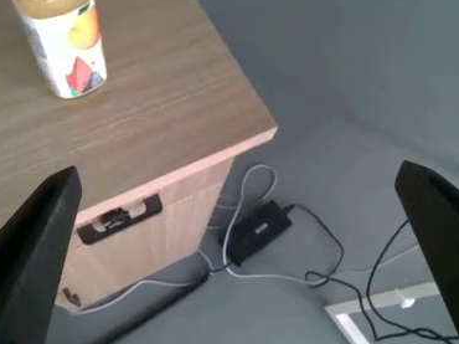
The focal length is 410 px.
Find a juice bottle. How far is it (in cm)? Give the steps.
Pixel: (61, 32)
Edge pixels: (29, 39), (99, 25)
Apparent size = √((99 − 29)² + (39 − 25)²) = 71 px
Physical size ≈ 6.1 cm
Distance = focal length × physical size / apparent size = 410 × 6.1 / 71 = 35.2 cm
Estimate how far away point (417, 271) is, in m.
1.22
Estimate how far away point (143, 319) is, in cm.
106.1
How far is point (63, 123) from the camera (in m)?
0.42
